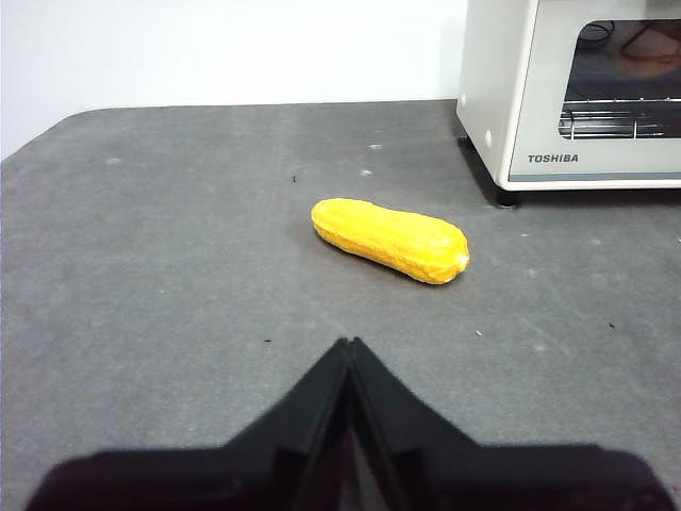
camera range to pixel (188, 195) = 18.9 inches
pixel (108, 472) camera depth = 2.1 inches
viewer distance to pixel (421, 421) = 3.4 inches
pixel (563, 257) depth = 14.7 inches
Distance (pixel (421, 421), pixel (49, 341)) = 11.9 inches
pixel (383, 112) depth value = 27.1 inches
